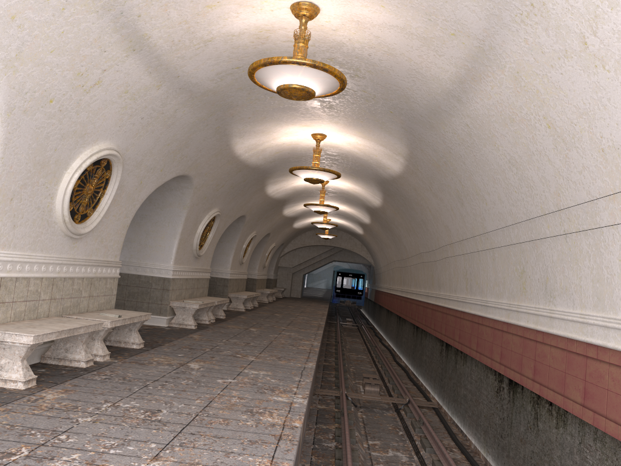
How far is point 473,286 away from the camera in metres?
8.82

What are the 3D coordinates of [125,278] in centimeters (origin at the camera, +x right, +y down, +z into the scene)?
(-376, 93, 1094)

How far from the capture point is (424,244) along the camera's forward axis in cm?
1285

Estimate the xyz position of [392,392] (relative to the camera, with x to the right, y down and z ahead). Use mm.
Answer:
(1800, 3486, 11778)

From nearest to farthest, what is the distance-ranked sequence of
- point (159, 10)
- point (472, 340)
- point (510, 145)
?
point (159, 10), point (510, 145), point (472, 340)

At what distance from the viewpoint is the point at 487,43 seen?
4.72 metres

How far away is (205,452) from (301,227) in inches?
889

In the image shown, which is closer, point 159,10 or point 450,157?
point 159,10

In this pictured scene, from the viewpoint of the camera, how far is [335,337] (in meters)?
20.9

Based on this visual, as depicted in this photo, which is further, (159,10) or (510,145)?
(510,145)

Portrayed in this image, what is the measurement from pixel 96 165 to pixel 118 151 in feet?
1.09

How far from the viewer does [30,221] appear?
5.69m

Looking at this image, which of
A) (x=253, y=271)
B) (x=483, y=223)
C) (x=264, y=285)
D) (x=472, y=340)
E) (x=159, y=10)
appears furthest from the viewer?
(x=264, y=285)

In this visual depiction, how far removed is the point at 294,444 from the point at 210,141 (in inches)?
236

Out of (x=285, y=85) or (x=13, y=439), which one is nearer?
(x=13, y=439)

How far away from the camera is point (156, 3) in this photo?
4953mm

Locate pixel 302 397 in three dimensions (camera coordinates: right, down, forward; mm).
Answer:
(-81, 1765, 5766)

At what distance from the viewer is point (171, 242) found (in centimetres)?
1094

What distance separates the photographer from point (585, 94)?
13.3ft

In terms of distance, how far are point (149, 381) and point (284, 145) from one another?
20.9 ft

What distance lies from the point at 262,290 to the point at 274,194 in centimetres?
800

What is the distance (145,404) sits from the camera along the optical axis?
15.9 feet

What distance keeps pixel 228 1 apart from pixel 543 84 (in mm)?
3040
